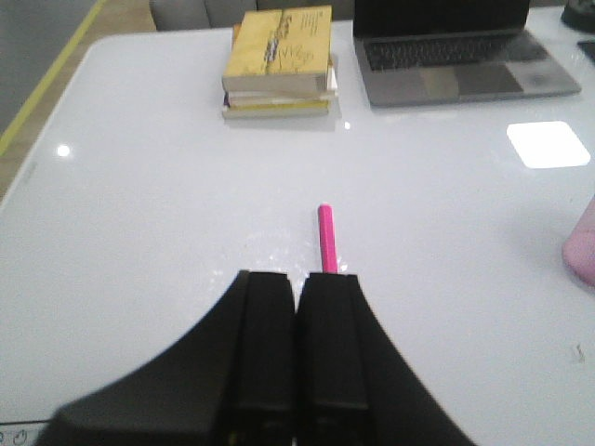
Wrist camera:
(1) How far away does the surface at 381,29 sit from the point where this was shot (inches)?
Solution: Approx. 30.6 in.
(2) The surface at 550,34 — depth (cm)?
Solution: Approx. 78.0 cm.
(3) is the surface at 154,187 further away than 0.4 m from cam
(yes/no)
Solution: Yes.
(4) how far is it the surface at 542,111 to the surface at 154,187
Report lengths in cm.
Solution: Approx. 52.4 cm.
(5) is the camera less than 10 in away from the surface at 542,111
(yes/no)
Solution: No.
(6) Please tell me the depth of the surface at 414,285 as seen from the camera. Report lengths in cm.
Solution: Approx. 44.7 cm.
